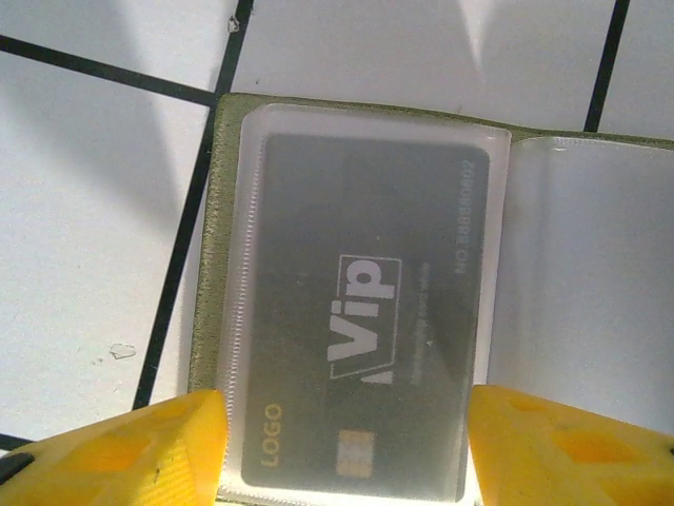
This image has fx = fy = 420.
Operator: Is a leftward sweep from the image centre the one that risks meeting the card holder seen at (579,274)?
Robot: no
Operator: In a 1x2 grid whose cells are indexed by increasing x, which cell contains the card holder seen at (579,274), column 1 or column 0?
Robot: column 1
